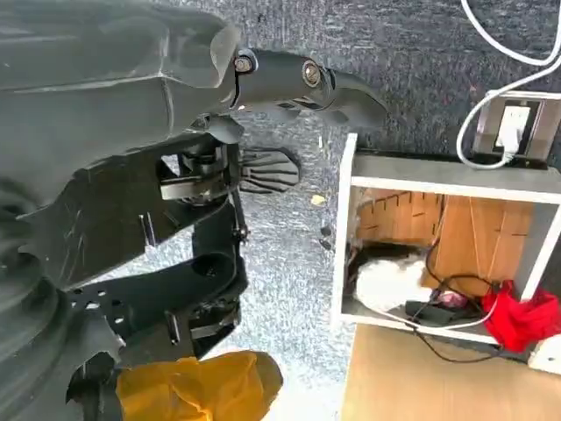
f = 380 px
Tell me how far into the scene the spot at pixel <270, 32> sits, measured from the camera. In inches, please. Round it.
Approximately 30 in.
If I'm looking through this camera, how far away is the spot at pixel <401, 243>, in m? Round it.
Roughly 0.87 m from the viewpoint.
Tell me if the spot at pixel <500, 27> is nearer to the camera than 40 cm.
no
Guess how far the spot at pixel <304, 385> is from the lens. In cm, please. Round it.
Depth: 133 cm.
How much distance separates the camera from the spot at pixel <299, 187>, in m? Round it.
It's roughly 0.93 m from the lens.
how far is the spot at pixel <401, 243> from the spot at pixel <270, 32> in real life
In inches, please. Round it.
approx 22 in
